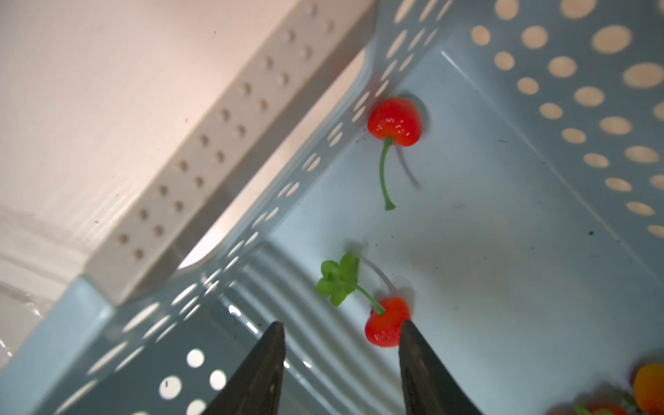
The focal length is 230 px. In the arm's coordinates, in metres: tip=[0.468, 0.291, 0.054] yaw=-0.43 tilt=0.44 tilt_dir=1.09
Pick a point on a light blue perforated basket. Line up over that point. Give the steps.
Light blue perforated basket: at (517, 245)
Going straight down, the gripper lands at: (332, 300)
Gap right in the image ≈ 0.106 m
Gap up in the image ≈ 0.029 m
Image right, in the arm's axes = (cos(yaw), sin(yaw)) = (cos(-0.43), sin(-0.43)) = (0.909, -0.417)
Image up, in the arm's axes = (-sin(yaw), cos(yaw)) = (0.417, 0.909)
Move = gap right × image right + gap up × image up = 0.106 × (0.909, -0.417) + 0.029 × (0.417, 0.909) = (0.108, -0.018) m
Goal = tip + move = (0.468, 0.291) + (0.108, -0.018) = (0.576, 0.273) m
Length of the move = √(0.108² + (-0.018)²) = 0.109 m
Lined up to begin with (within 0.02 m)? 0.109 ≥ 0.02, so no
